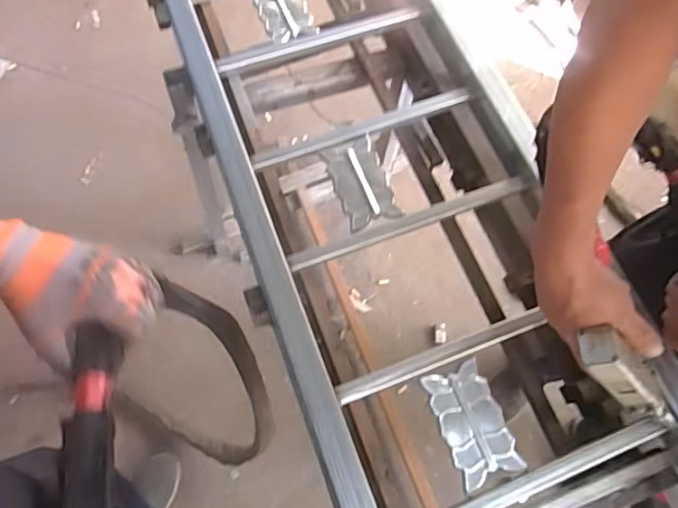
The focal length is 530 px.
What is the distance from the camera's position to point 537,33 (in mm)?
2235

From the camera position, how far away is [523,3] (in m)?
2.255

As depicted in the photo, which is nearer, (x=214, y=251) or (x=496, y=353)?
(x=496, y=353)

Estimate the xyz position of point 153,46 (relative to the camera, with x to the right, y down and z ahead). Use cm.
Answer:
(-72.3, -81.0, 199.1)

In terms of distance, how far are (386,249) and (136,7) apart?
4.752ft

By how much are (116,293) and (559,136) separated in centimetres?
42.6

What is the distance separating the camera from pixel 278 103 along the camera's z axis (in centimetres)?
89.9

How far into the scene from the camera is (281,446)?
4.676 ft

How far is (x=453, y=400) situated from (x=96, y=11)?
2.083m

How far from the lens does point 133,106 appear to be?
1907mm

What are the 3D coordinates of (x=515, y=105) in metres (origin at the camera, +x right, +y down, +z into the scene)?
(0.280, -0.237, 0.840)

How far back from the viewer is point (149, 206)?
1762mm

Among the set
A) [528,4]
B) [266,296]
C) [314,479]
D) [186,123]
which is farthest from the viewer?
[528,4]

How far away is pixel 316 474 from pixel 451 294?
64.1 cm

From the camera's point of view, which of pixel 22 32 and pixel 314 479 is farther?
pixel 22 32

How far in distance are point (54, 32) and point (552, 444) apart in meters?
2.172

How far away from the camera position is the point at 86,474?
1.323ft

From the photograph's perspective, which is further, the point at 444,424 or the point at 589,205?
the point at 444,424

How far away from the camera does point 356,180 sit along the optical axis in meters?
0.756

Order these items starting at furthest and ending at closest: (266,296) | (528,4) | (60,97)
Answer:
(528,4), (60,97), (266,296)

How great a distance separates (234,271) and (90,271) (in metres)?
1.199

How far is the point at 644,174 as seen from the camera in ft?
6.000

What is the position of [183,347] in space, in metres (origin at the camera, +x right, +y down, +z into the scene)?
(-0.425, 0.255, 1.438)
